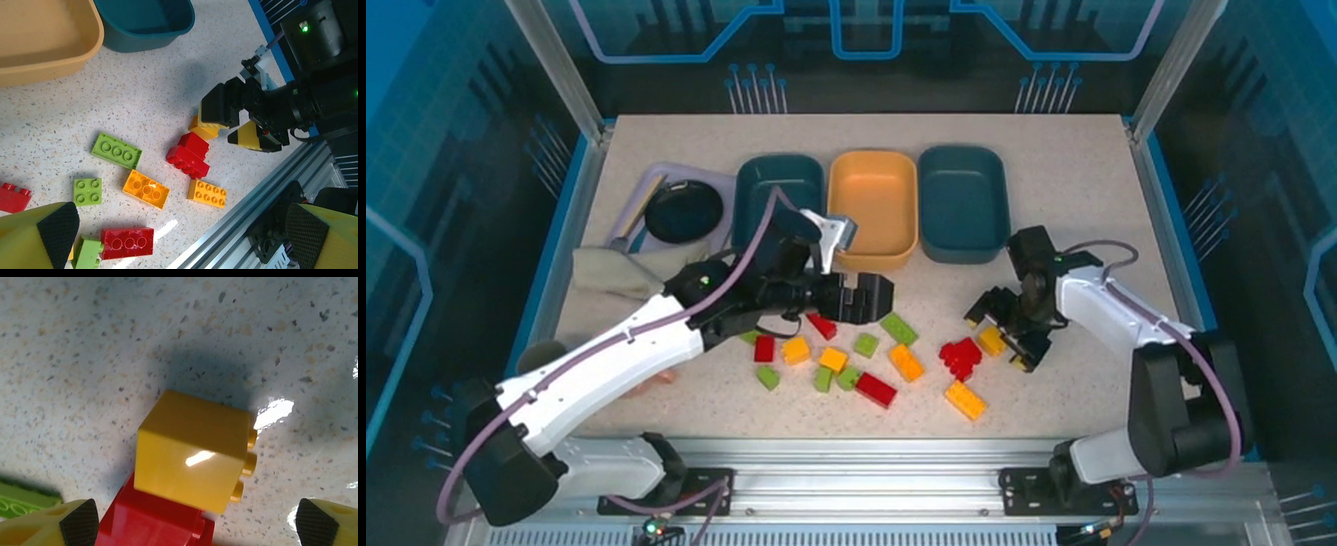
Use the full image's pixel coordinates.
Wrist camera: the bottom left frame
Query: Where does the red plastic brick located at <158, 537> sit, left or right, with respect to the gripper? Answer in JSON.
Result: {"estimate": "left"}
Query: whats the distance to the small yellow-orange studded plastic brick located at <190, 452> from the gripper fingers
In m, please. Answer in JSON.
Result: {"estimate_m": 0.025}
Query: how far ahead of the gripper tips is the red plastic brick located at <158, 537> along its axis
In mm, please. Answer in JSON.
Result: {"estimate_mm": 12}
